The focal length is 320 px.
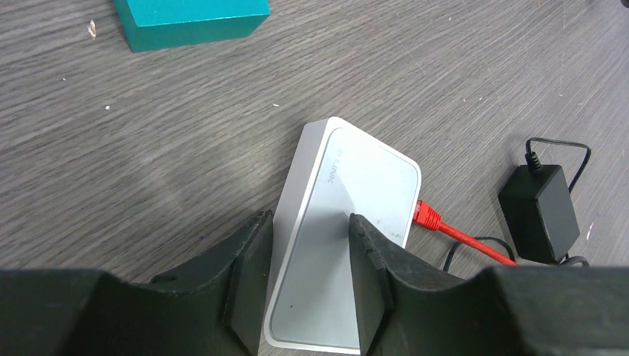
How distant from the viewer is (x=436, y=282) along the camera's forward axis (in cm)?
7.0

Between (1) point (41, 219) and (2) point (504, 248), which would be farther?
(2) point (504, 248)

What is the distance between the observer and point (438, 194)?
221 mm

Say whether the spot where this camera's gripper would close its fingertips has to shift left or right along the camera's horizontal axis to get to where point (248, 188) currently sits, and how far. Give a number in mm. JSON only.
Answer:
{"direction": "left", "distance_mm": 28}

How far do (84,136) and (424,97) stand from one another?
0.187 m

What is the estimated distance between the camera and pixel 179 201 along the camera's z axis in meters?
0.132

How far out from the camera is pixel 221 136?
14.0 cm

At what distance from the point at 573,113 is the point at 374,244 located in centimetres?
36.2

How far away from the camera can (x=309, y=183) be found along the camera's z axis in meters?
0.140

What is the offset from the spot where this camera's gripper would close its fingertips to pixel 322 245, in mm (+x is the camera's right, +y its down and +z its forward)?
(6, 12, -5)

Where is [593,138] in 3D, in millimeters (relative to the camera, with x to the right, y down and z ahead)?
(323, -48, 367)

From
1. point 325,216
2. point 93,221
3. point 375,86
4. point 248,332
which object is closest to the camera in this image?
point 248,332

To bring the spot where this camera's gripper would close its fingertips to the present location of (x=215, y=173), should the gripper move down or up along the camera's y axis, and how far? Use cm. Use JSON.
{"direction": "up", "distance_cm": 2.0}

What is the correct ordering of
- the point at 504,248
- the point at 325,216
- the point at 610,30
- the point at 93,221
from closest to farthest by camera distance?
the point at 93,221 < the point at 325,216 < the point at 504,248 < the point at 610,30

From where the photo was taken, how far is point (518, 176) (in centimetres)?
26.6

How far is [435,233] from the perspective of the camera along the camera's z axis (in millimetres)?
219

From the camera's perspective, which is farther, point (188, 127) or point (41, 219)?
point (188, 127)

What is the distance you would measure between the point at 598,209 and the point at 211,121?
460mm

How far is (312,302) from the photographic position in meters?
0.143

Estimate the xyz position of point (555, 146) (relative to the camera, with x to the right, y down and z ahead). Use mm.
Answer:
(240, -34, 316)

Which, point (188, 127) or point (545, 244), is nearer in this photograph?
point (188, 127)

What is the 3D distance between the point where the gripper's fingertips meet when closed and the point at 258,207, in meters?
0.024

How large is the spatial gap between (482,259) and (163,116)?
24.5cm

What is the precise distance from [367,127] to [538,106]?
0.698ft

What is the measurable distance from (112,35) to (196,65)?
0.031m

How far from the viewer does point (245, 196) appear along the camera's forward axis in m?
0.147

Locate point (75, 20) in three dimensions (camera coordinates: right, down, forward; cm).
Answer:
(-8.4, -5.6, 11.2)
